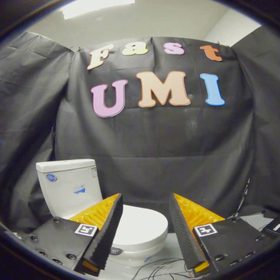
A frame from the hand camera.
does the toilet tank near x=69, y=186 exceed 1000 millimetres in distance from the camera
Answer yes or no. -> No.
From the camera's point of view, is pixel x=119, y=104 more than 500 millimetres away? Answer yes or no. -> Yes.
Quick check: how far is pixel x=166, y=148 from the toilet tank near x=69, y=186, in millimeters? No need to be exact. Spell it out. -> Six hundred three millimetres.
If I drew a straight line from pixel x=114, y=110 to pixel x=170, y=58, how long would it be, in millimeters? No need to be exact. Spell it out. -> Six hundred thirty millimetres.
depth of pixel x=166, y=148
(Unit: millimeters) No need to be exact. Spell it out. -> Seven hundred seventy-two millimetres.
Where along the depth axis is pixel x=225, y=187, counting from the camera, in millimeters? No need to be exact. Spell it out. -> Six hundred sixty millimetres.
What depth does the camera see pixel x=149, y=104 at, in millimeters? No need to be exact. Spell it out. -> Seven hundred eighty-one millimetres.
